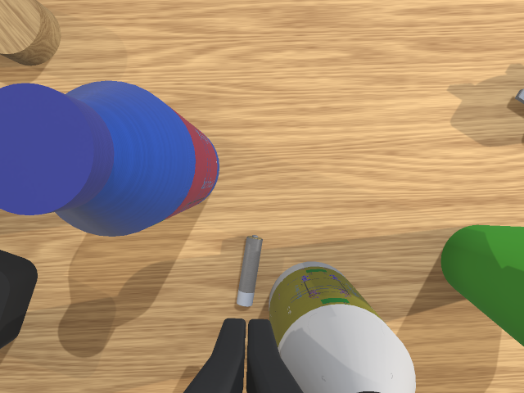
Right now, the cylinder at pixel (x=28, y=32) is 0.211 m from the gripper tips.
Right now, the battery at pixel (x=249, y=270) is 0.097 m from the gripper tips.
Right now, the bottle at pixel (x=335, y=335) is 0.034 m from the gripper tips.
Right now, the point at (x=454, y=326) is 0.177 m from the gripper tips.
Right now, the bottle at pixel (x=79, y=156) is 0.099 m from the gripper tips.
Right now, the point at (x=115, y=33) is 0.206 m from the gripper tips.
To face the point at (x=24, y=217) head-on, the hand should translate 0.146 m to the left and 0.034 m up.
